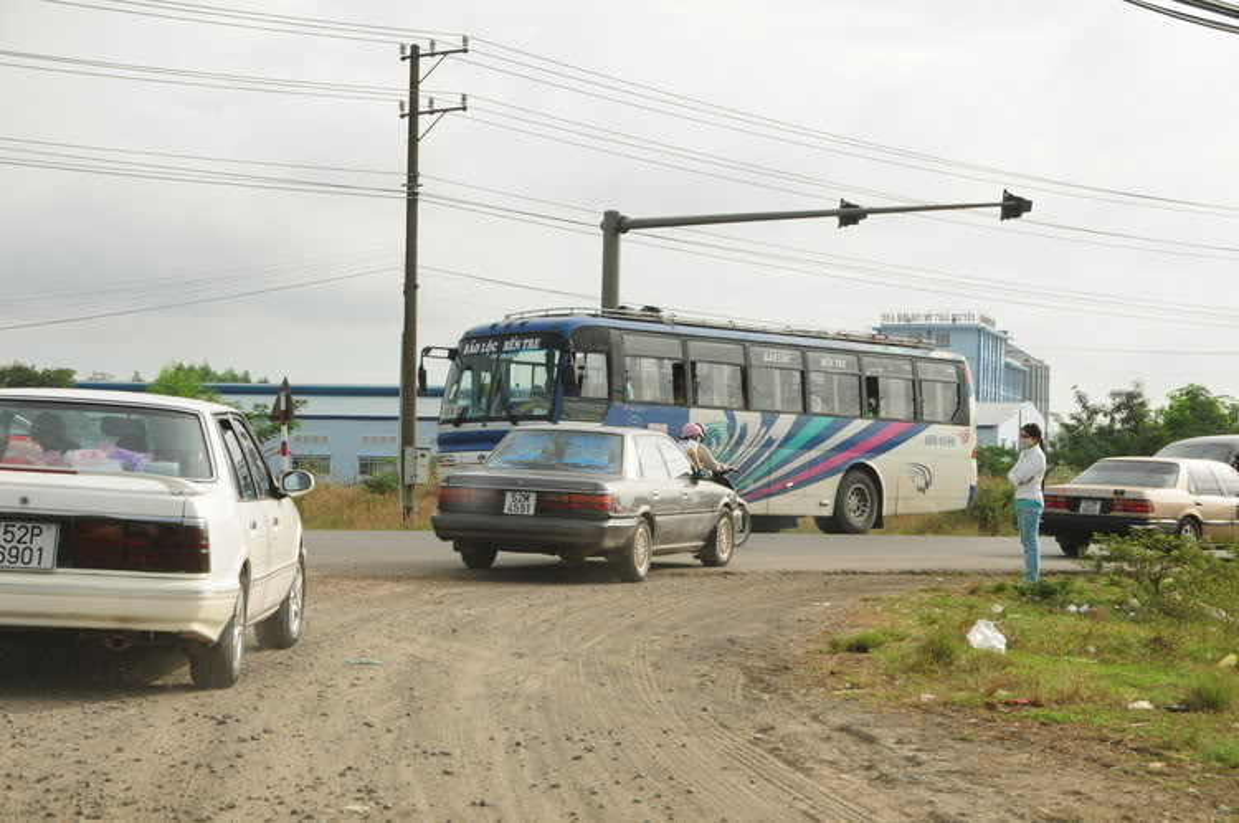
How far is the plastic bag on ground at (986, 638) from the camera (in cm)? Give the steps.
Opposite edges: (965, 638), (1005, 638)
Physical size ≈ 27.6 cm
Size in pixels = 1005 − 965 = 40 px
Focal length ≈ 1660 px
Depth = focal length × physical size ÷ size in pixels = 1660 × 27.6 ÷ 40 = 1145.4 cm
